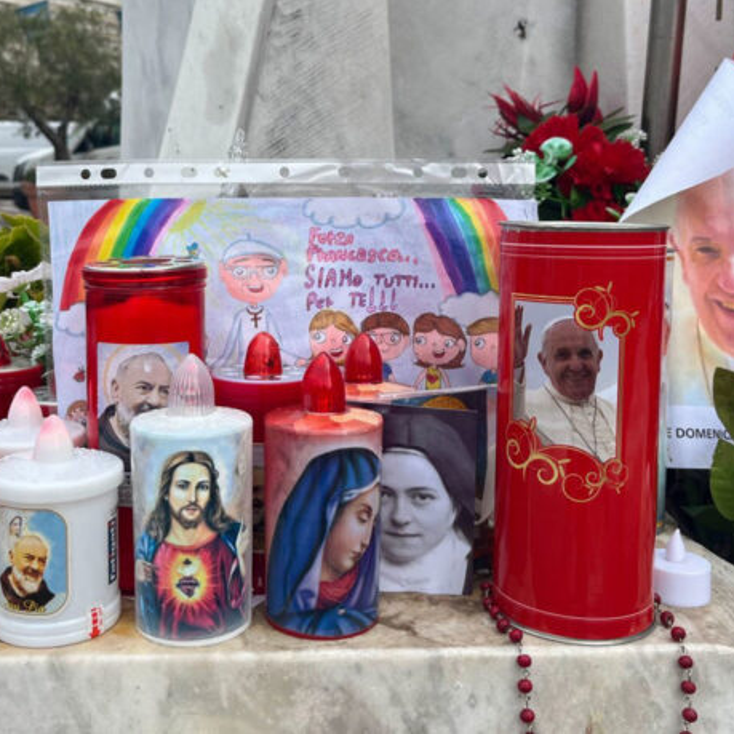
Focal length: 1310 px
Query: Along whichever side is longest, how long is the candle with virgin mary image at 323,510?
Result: 6.3 inches
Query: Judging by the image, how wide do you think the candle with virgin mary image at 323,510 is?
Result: 2.5 inches
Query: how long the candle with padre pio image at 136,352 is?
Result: 7.7 inches
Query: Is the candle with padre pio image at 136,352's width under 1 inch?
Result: No
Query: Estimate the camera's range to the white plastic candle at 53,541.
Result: 28.2 inches
